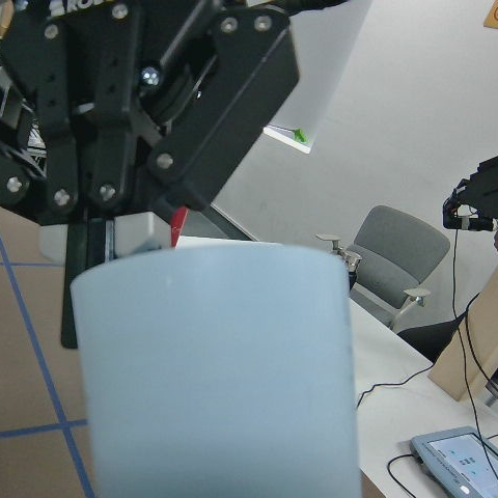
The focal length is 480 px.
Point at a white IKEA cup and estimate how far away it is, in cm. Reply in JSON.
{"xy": [216, 347], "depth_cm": 12.4}
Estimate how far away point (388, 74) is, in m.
2.830
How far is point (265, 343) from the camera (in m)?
0.126
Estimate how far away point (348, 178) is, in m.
3.036
